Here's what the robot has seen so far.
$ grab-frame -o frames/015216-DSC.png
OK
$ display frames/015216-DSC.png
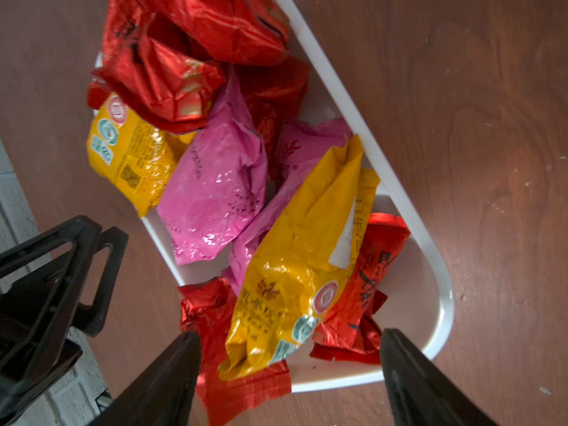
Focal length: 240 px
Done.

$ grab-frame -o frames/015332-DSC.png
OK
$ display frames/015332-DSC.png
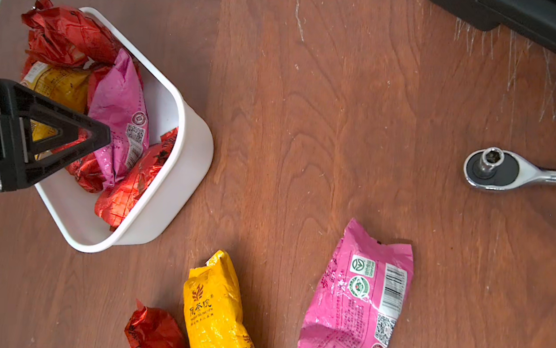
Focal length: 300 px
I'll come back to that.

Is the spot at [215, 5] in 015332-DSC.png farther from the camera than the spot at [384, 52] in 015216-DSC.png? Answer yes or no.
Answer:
yes
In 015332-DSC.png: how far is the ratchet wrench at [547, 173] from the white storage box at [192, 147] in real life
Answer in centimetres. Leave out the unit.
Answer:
26.2
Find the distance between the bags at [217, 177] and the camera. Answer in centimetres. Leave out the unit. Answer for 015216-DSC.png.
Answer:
12.1
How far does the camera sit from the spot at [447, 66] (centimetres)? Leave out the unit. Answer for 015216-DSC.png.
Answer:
12.7
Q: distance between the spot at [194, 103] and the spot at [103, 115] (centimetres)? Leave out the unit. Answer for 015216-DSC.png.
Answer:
8.3
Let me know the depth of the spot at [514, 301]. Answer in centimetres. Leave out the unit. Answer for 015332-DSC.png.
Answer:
18.2
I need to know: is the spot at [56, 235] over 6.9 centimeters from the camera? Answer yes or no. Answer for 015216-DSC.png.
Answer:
yes
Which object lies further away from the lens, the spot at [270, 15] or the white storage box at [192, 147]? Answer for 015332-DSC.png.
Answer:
spot at [270, 15]
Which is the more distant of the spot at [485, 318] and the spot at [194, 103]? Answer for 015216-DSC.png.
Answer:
spot at [485, 318]
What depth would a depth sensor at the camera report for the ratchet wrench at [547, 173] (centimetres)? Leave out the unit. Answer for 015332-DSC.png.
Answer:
18.4
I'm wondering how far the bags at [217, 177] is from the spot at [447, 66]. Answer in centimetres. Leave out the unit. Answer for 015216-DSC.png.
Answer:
13.7
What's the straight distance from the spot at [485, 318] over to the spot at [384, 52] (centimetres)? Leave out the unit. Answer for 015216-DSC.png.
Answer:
16.9
